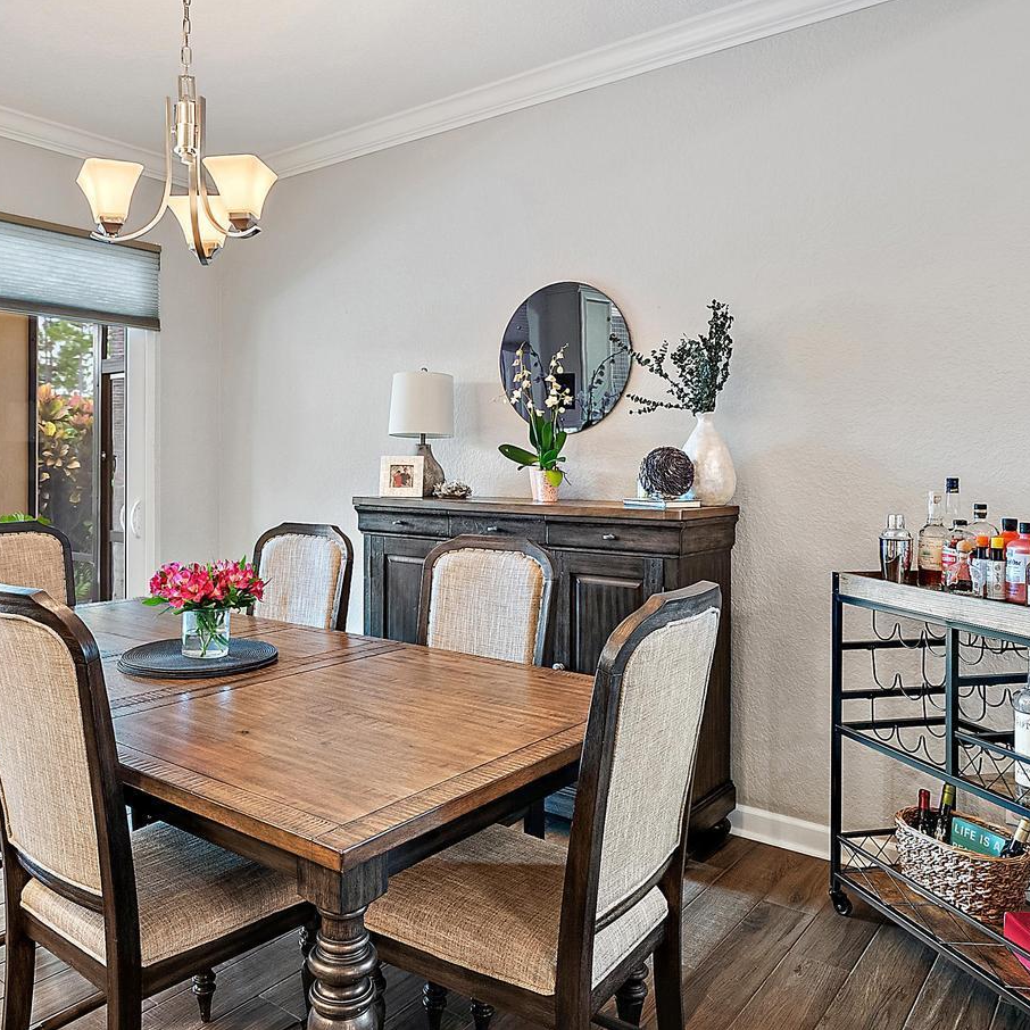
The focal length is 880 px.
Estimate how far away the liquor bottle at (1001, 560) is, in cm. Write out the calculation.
Edges: (1007, 516), (995, 599)
Physical size ≈ 20.4 cm
Size in pixels = √((1007 - 995)² + (599 - 516)²) = 84 px
Depth = focal length × physical size / size in pixels = 880 × 20.4 / 84 = 213.7 cm
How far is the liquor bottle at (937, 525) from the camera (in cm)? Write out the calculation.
Edges: (947, 478), (925, 585)
Physical size ≈ 29.7 cm
Size in pixels = √((947 - 925)² + (585 - 478)²) = 109 px
Depth = focal length × physical size / size in pixels = 880 × 29.7 / 109 = 239.8 cm
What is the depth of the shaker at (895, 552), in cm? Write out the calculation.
Edges: (896, 513), (896, 582)
Physical size ≈ 19.0 cm
Size in pixels = 582 - 513 = 69 px
Depth = focal length × physical size / size in pixels = 880 × 19.0 / 69 = 242.3 cm
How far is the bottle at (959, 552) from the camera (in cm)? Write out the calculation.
Edges: (959, 520), (956, 590)
Physical size ≈ 18.1 cm
Size in pixels = √((959 - 956)² + (590 - 520)²) = 70 px
Depth = focal length × physical size / size in pixels = 880 × 18.1 / 70 = 227.5 cm
